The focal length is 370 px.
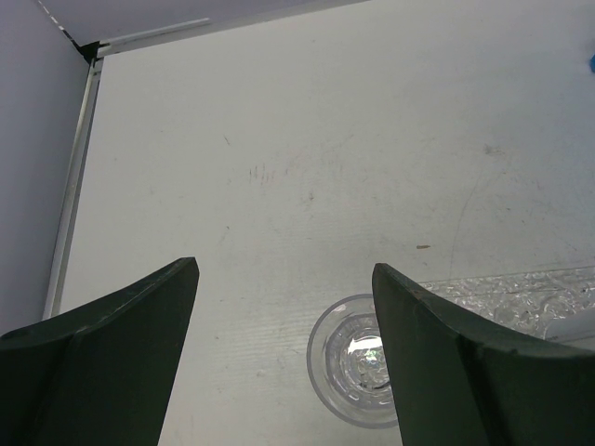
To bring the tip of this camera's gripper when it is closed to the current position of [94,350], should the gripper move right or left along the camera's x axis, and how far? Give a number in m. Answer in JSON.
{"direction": "left", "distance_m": 0.038}

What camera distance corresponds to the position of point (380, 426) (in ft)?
0.731

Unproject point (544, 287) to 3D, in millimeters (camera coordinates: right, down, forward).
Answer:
(218, 53, 317)

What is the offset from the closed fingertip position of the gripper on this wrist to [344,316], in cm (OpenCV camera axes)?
(4.2, 5.1, 13.0)

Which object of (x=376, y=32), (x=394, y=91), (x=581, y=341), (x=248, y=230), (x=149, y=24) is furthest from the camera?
(x=149, y=24)

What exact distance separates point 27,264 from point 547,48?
651 mm

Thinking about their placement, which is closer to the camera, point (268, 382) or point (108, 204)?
point (268, 382)

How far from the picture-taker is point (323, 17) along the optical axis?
48.8cm

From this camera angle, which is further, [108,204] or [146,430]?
[108,204]

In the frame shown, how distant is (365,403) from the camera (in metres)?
0.273

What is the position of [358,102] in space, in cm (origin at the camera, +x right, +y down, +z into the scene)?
(7.3, -14.6, 42.7)

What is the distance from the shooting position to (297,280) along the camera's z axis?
1.187ft

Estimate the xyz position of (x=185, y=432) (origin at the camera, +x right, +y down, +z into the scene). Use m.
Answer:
(-0.099, 0.186, 0.327)

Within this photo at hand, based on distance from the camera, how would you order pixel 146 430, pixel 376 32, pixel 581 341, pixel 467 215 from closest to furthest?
1. pixel 146 430
2. pixel 581 341
3. pixel 467 215
4. pixel 376 32

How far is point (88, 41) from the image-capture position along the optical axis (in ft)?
1.827

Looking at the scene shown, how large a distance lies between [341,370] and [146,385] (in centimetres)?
23.8

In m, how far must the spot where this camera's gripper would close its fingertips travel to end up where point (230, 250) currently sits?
0.245

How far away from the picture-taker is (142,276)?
0.392m

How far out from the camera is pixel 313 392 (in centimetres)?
32.1

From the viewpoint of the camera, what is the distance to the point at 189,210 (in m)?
0.413

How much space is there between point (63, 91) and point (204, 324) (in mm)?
413

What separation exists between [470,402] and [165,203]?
0.406 m

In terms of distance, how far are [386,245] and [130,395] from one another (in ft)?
0.974

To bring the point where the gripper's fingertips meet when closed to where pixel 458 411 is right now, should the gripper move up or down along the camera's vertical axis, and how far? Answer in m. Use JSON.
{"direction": "down", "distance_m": 0.018}

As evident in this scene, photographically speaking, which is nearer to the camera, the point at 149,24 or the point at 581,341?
the point at 581,341

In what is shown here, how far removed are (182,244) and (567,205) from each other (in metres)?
0.386

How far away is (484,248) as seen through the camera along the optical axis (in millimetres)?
340
